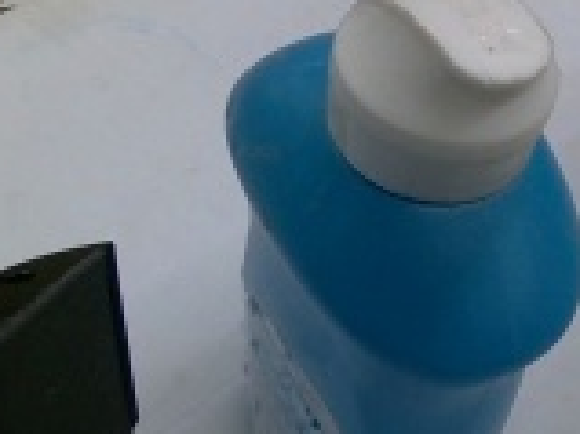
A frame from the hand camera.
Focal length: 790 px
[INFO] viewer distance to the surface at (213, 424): 0.27 meters.
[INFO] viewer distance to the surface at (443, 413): 0.14 meters.
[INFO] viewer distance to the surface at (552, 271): 0.12 meters.
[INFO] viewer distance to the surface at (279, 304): 0.16 meters.
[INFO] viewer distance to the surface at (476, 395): 0.13 meters.
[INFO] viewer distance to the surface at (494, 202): 0.12 meters.
